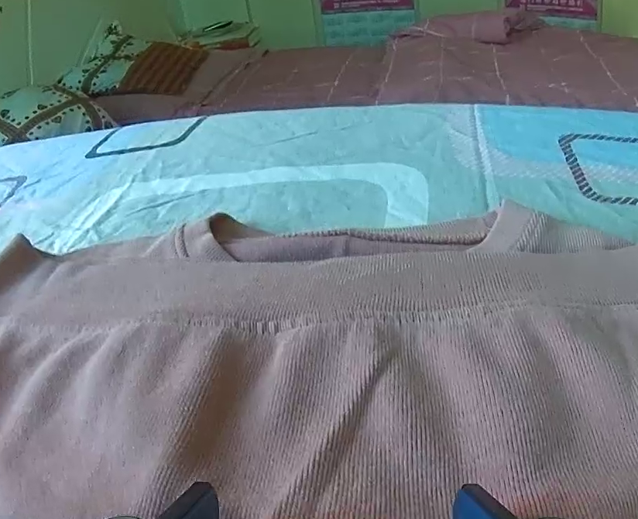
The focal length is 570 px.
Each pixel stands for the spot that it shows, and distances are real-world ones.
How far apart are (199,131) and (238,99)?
1.077 meters

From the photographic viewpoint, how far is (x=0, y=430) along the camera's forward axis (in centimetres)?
23.0

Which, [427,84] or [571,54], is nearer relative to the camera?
[427,84]

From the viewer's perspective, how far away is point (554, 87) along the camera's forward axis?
3.955 feet

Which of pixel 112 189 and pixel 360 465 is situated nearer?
pixel 360 465

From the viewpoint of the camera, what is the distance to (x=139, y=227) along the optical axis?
381 mm

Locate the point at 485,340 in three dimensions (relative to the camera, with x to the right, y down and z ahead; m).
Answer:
(0.067, 0.031, 0.225)

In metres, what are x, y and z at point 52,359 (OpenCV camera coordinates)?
(-0.133, 0.046, 0.264)

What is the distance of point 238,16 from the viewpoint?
7.796 feet

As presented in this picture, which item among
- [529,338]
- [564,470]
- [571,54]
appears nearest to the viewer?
[564,470]

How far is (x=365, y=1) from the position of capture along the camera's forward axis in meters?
2.244

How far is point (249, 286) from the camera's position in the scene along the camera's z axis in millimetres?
279

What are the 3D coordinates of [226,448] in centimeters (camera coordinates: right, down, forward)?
(-3.4, 6.7, 19.8)

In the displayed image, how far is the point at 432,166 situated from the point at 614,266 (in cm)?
15.6

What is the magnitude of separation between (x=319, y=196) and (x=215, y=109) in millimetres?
1207

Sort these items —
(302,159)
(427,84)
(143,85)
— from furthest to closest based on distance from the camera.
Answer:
(143,85)
(427,84)
(302,159)

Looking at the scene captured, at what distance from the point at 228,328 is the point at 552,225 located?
181 millimetres

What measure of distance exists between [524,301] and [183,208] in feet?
0.793

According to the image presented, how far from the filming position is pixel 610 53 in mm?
1429

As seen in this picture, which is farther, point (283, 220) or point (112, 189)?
point (112, 189)

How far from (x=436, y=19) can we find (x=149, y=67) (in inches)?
34.20

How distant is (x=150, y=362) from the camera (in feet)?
0.802

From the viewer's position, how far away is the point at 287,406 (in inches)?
8.35
